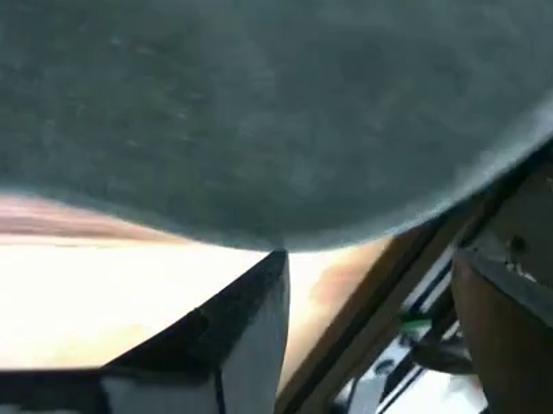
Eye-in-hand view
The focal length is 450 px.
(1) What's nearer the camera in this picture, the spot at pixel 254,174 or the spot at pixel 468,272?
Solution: spot at pixel 468,272
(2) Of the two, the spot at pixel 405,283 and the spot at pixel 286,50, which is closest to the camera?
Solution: spot at pixel 286,50
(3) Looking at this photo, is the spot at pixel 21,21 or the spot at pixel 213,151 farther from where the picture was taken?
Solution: spot at pixel 213,151
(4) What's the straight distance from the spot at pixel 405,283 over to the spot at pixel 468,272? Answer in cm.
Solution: 8.2
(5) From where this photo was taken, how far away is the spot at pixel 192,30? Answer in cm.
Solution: 8.9
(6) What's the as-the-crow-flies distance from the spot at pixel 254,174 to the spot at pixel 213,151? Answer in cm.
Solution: 1.2
